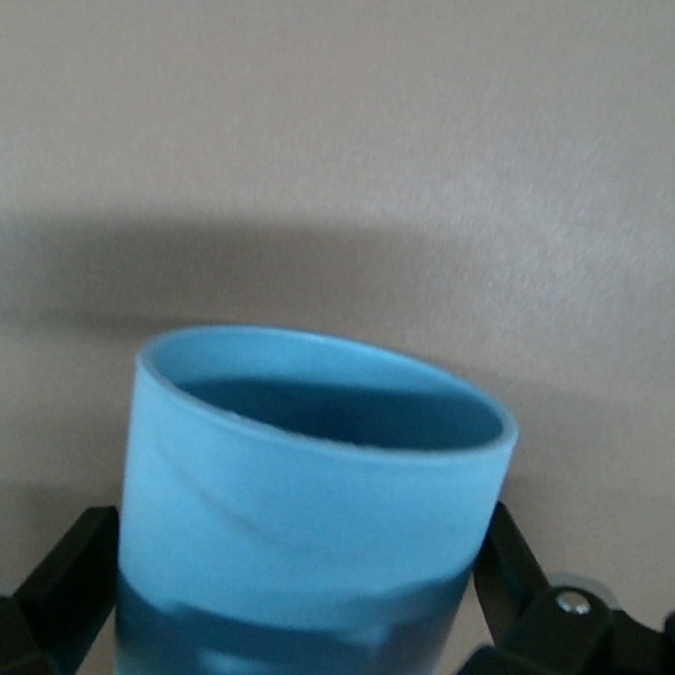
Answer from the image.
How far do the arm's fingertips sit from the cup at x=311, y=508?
~2.8in
